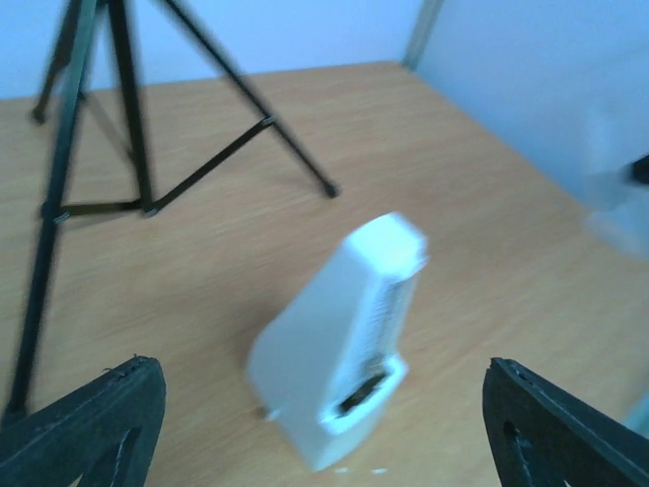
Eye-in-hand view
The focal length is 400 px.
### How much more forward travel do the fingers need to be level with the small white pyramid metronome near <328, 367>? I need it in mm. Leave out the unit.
114

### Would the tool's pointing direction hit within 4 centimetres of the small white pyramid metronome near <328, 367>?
No.

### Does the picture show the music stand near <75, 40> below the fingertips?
No.

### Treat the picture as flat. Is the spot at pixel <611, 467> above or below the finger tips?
Below.

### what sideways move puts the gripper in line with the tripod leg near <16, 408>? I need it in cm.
left: 21.0

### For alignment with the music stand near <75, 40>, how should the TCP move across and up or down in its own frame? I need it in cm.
left: 15.7, then up: 7.7

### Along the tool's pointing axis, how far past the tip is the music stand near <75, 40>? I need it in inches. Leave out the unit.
7.9

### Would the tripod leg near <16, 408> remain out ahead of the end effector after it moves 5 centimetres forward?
Yes.

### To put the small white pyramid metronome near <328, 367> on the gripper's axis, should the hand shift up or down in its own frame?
down

